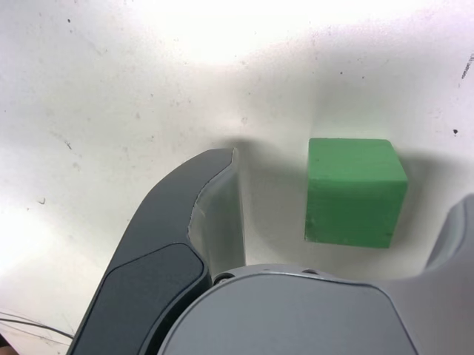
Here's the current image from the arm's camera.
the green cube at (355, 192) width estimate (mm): 40
